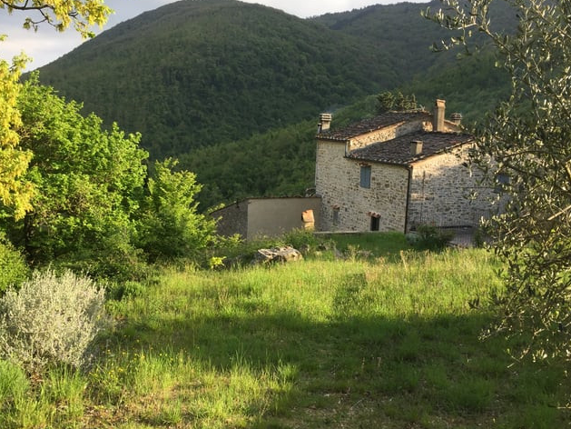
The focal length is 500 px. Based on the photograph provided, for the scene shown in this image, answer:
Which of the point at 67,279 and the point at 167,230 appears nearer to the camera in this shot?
the point at 67,279

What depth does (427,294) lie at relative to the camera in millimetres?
10220

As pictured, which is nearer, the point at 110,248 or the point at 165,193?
the point at 110,248

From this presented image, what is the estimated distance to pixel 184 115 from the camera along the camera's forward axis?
6694 centimetres

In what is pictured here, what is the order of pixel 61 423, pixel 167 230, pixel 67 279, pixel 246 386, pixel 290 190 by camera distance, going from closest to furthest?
pixel 61 423, pixel 246 386, pixel 67 279, pixel 167 230, pixel 290 190

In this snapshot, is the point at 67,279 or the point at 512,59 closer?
the point at 512,59

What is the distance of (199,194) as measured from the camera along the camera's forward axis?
1808 inches

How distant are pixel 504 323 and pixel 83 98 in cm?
7120

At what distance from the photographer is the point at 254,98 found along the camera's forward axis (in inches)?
2880

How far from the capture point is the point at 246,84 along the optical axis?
75.9 meters

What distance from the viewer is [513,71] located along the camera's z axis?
4385 millimetres

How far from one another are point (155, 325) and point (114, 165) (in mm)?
12210

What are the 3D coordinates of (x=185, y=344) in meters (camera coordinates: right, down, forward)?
(-1.62, 2.10, 8.05)

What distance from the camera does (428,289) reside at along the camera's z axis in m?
10.7

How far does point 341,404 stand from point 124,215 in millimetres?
15003

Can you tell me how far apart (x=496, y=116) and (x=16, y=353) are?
21.1 ft

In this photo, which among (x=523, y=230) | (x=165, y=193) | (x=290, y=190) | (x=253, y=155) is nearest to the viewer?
(x=523, y=230)

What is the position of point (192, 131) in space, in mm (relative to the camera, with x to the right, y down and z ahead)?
(-11958, -10728, 64256)

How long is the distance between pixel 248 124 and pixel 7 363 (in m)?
62.6

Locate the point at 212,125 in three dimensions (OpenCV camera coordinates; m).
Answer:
(-9.64, -11.75, 66.09)

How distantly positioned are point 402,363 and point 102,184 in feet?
50.3

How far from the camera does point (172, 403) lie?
602 centimetres

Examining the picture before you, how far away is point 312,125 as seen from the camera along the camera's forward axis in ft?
180
